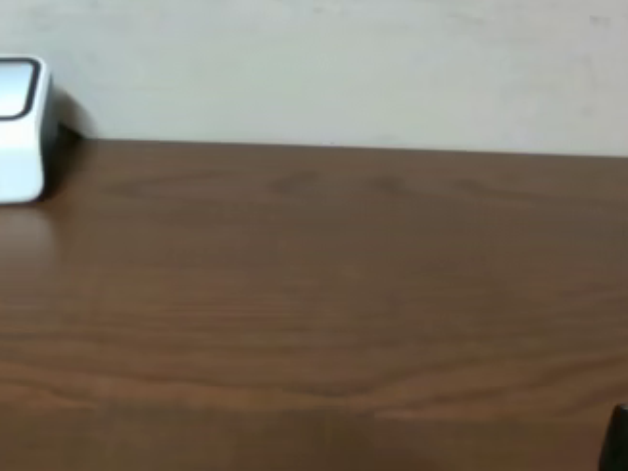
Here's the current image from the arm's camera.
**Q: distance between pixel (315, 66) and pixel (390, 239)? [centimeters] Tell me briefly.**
About 19.4 cm.

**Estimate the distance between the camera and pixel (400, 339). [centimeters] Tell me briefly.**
37.6 cm, roughly.

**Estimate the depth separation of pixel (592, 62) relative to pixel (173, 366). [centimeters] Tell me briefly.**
Around 23.8 cm deeper.

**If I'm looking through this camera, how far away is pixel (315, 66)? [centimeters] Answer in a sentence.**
The depth is 57.3 cm.

